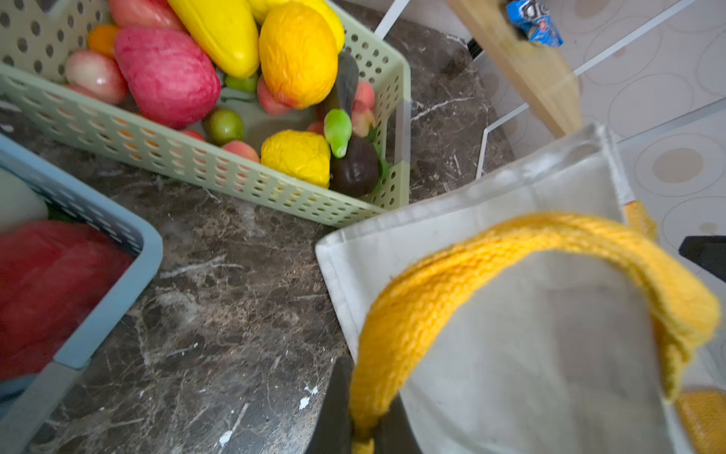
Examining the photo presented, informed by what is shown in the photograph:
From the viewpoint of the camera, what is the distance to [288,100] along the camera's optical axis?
0.734 feet

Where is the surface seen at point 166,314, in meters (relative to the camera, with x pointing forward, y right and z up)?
(0.199, -0.152, -0.064)

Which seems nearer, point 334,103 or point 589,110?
point 334,103

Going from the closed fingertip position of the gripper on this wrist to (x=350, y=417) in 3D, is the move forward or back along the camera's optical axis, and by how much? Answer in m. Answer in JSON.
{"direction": "back", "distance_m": 0.028}

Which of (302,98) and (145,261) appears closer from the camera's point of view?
(145,261)

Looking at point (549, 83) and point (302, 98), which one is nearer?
point (302, 98)

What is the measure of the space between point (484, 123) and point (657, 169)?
0.32 metres

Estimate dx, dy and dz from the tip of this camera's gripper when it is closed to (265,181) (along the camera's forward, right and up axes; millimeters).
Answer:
(108, -74, 85)

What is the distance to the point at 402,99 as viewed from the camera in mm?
293

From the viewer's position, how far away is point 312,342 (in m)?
0.25

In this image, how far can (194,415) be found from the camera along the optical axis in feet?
0.63

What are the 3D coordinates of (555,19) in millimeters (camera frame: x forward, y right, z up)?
(545, 422, 417)

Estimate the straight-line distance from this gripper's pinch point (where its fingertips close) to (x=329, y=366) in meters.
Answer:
0.18

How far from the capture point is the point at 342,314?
0.833 ft

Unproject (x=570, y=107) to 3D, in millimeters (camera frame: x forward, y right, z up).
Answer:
(344, 287, 152)

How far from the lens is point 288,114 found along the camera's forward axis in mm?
291

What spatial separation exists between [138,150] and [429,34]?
1.875 ft

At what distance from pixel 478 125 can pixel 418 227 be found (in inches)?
18.43

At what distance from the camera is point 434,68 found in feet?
1.68

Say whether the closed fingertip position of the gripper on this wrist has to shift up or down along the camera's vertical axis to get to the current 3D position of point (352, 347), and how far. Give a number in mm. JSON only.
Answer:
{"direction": "down", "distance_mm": 63}

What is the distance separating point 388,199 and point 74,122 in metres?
0.24

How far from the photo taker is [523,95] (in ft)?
0.94

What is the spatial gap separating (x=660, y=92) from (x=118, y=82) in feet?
2.57

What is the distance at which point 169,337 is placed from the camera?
19.7cm

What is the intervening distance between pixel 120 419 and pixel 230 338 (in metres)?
0.08

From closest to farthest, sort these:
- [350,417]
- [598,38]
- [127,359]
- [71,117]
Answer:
[350,417] < [71,117] < [127,359] < [598,38]

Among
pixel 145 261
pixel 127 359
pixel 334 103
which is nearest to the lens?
pixel 145 261
